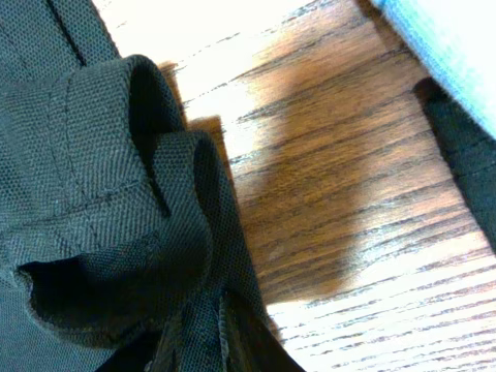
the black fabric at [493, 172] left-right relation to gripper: right
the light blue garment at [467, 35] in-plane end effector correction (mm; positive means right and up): 47, 71
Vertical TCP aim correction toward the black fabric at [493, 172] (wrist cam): up
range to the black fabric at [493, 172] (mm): 70
